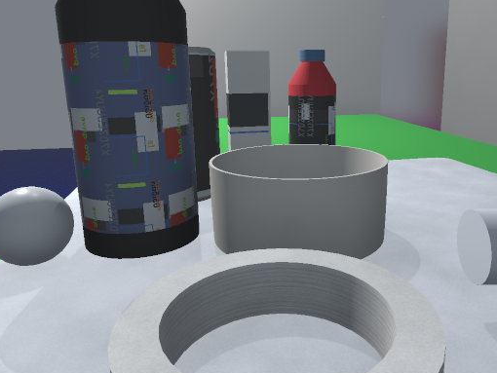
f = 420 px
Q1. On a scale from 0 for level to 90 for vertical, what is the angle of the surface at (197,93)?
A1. 90°

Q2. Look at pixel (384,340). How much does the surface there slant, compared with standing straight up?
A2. 0°

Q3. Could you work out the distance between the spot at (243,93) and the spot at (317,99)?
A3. 4 inches

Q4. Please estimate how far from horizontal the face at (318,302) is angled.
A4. 90°

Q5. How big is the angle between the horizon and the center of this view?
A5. 15°

